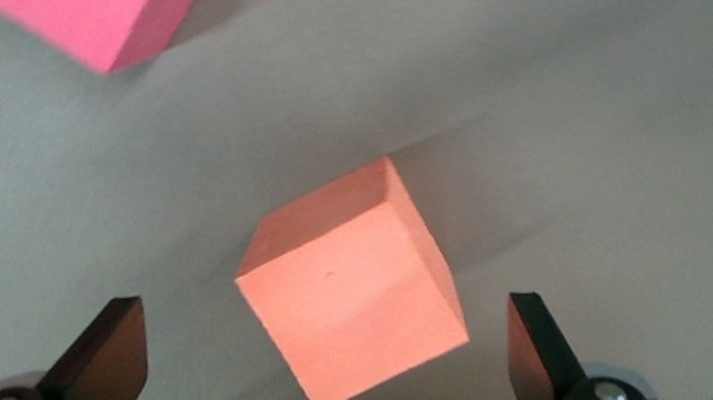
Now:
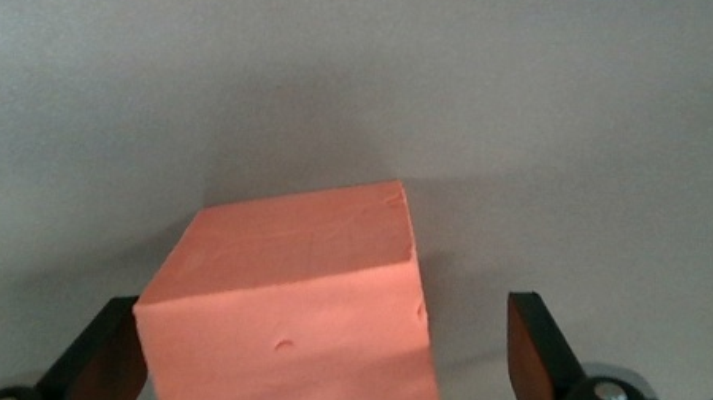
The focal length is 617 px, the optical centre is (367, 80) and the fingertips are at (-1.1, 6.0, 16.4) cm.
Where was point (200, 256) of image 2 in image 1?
[267, 240]
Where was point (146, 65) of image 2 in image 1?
[198, 132]
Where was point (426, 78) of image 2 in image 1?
[382, 82]
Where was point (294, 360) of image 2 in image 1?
[339, 281]
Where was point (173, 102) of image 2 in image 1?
[223, 150]
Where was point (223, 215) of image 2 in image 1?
[277, 214]
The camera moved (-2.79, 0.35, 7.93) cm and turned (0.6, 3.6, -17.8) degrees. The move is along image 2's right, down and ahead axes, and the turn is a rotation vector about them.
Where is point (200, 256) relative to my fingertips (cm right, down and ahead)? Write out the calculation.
Same point in image 1: (267, 240)
Lens distortion: small
Without the rotation = (267, 240) rotated by (-0.6, -3.6, 17.8) degrees = (181, 204)
Disparity in y = 204 − 256 = -52 px
Pixels from centre = 204 − 80 = 124 px
Depth = (focal length × move down − pixels from centre × move ahead) / disparity = (617 × 0.35 − 124 × 7.93) / (-52) = (215.95 − 983.32) / (-52) = -767.37 / (-52) = 14.8 cm
Right of the camera = (x − centre x) × depth / focal length = (200 − 367) × 14.8 / 617 = -4.0 cm
Down from the camera = (y − centre y) × depth / focal length = (256 − 80) × 14.8 / 617 = 4.2 cm
From the fingertips = (right, down, depth) − fingertips = (-4.0, 4.2, 14.8) − (-1.1, 6.0, 16.4) = (-2.9, -1.8, -1.6) cm
Between the fingers? no
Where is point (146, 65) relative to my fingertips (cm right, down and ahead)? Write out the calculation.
Same point in image 1: (198, 132)
Lens distortion: small
Without the rotation = (198, 132) rotated by (-0.6, -3.6, 17.8) degrees = (147, 78)
Disparity in y = 78 − 65 = 13 px
Pixels from centre = 78 − 80 = -2 px
Depth = (focal length × move down − pixels from centre × move ahead) / disparity = (617 × 0.35 − (-2) × 7.93) / 13 = (215.95 − (-15.86)) / 13 = 231.81 / 13 = 17.8 cm
Right of the camera = (x − centre x) × depth / focal length = (146 − 367) × 17.8 / 617 = -6.4 cm
Down from the camera = (y − centre y) × depth / focal length = (65 − 80) × 17.8 / 617 = -0.4 cm
From the fingertips = (right, down, depth) − fingertips = (-6.4, -0.4, 17.8) − (-1.1, 6.0, 16.4) = (-5.3, -6.4, 1.4) cm
Between the fingers? no
